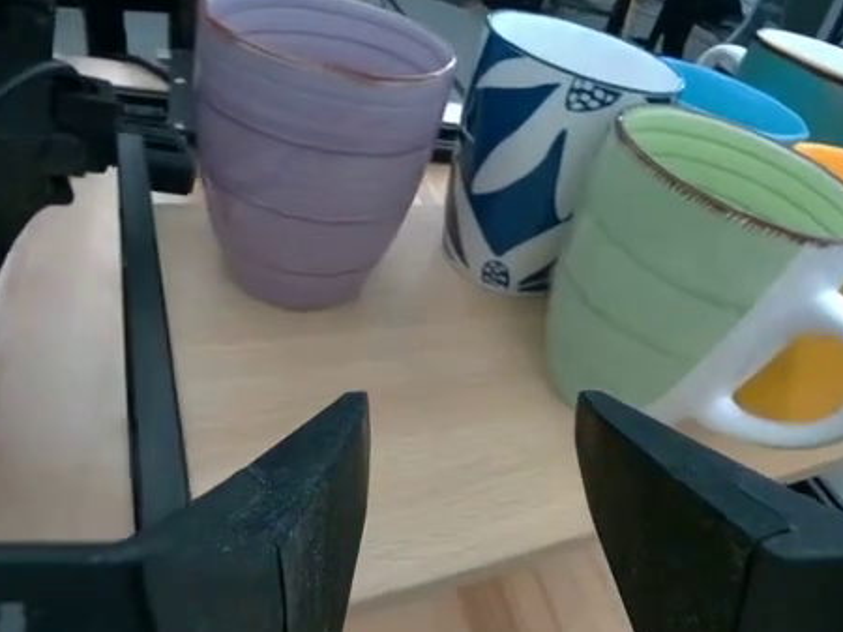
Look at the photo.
With respect to the blue mug at (716, 96), does a leftward slide of the gripper in the camera image move it away from it or toward it?
Answer:
away from it
Shifting the gripper to the camera's right: is that moving closer to the blue mug at (716, 96)?
Answer:
yes
If the white handle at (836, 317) were moved across to the opposite side of the gripper, which way would it go in the image, right or left?
Answer:
left
If the white handle were spun around to face directly away from the lilac mug at (321, 70), which side of the picture would it be facing, left or right?
Answer:
right
If you read the image row by row starting at the top edge, which of the blue mug at (716, 96) or the white handle comes up first?
Answer:
the blue mug
